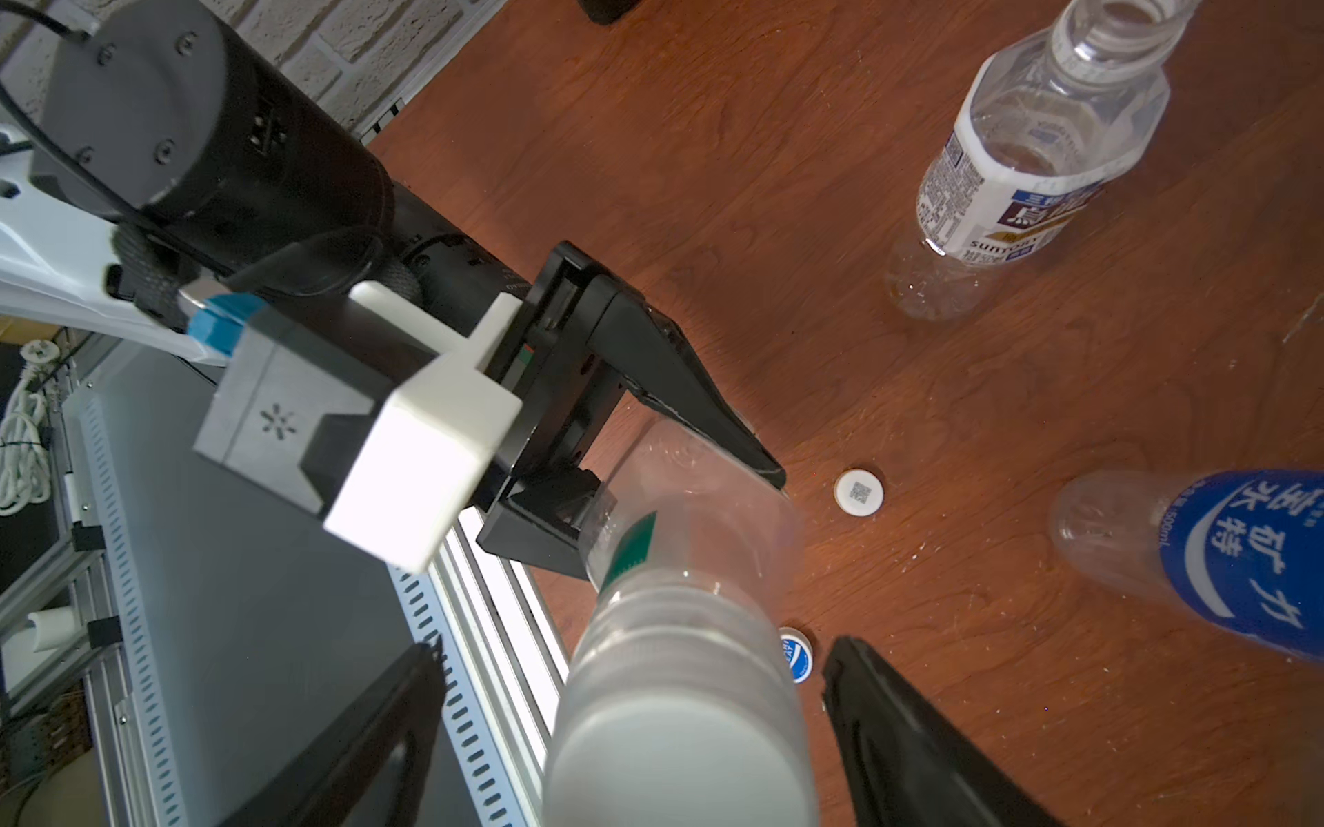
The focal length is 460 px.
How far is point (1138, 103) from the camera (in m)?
0.154
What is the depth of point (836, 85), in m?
0.364
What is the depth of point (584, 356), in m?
0.150
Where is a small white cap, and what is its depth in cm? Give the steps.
Location: (860, 491)
Endpoints: (834, 489), (883, 496)
Size in the image = sqrt((883 - 834)^2 + (496 - 489)^2) = 49 px
True size: about 3.2 cm
Distance = focal length * true size / size in the image = 460 * 3.2 / 49 = 30.0 cm
